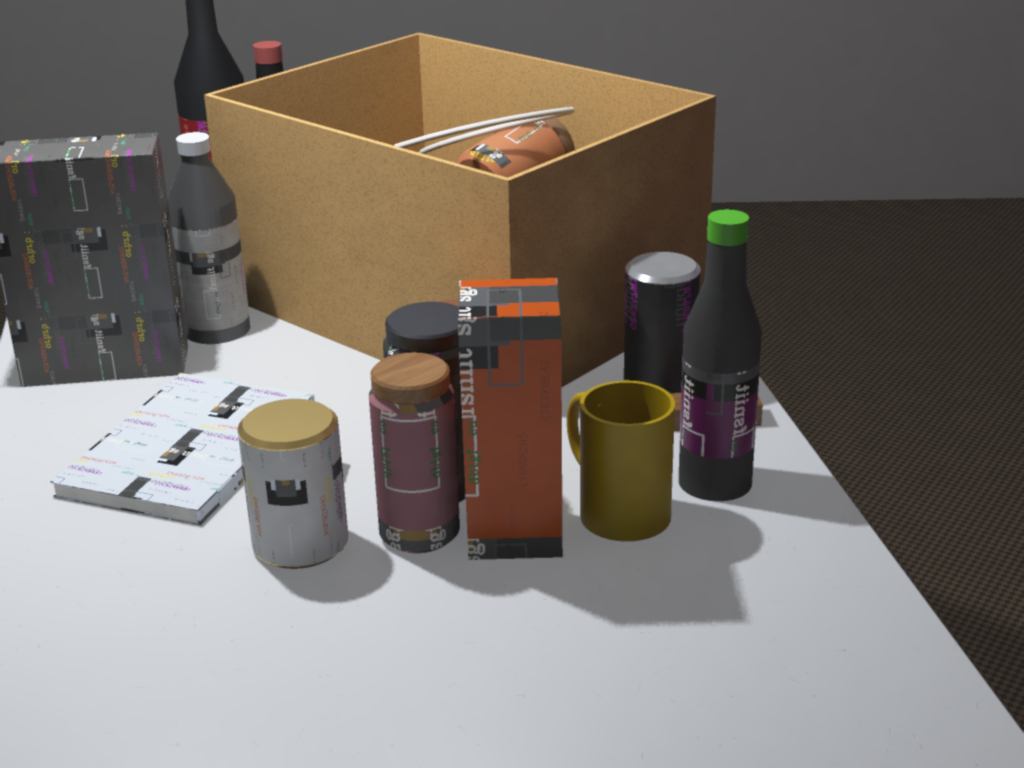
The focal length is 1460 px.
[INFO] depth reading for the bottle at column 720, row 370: 4 feet.
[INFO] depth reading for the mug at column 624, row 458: 4 feet.
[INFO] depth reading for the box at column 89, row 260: 4 feet.
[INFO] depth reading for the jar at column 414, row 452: 3 feet.
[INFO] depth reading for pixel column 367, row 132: 5 feet.
